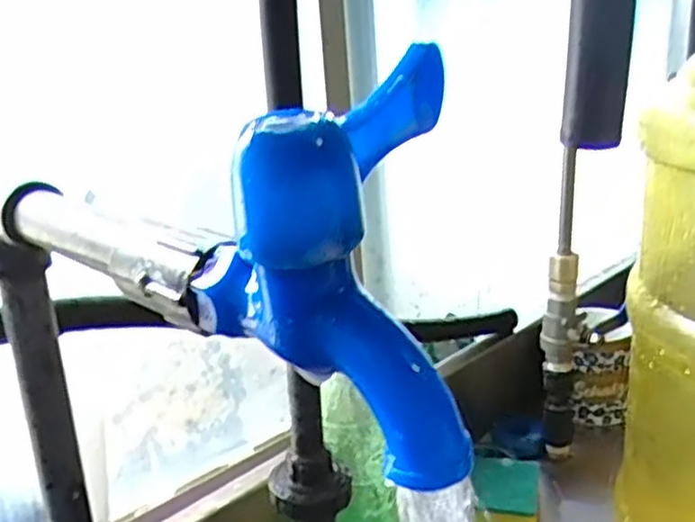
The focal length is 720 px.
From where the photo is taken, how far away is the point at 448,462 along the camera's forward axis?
6.30 inches

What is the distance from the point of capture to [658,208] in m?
0.426

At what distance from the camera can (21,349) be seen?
307 millimetres

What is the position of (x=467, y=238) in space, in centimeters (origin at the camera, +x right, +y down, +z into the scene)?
(14.3, -2.7, 85.6)

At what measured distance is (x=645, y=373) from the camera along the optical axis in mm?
465

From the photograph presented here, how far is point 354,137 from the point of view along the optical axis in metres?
0.168

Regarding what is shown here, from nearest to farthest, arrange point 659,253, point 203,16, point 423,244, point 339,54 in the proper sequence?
point 203,16 → point 659,253 → point 339,54 → point 423,244

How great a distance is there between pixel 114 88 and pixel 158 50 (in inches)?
1.70

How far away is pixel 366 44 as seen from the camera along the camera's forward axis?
68.2cm

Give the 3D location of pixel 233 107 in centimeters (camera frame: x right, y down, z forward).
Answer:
(-6.2, -8.4, 39.3)

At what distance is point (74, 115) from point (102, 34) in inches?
2.33

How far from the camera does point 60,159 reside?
0.463m

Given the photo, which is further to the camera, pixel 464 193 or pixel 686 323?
pixel 464 193

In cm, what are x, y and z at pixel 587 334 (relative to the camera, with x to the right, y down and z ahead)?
(21.0, 6.4, 63.3)

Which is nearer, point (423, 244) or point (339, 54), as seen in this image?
point (339, 54)

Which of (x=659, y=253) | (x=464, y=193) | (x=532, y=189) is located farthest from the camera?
(x=464, y=193)

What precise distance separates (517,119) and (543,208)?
19.4cm

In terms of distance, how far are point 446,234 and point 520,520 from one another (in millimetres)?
374

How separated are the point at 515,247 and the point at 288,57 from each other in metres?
0.529

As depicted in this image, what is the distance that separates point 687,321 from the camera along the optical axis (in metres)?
0.421

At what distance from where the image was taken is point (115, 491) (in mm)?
616

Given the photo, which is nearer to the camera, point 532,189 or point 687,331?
point 687,331

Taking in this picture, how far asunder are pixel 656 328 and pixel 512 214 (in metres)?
0.340
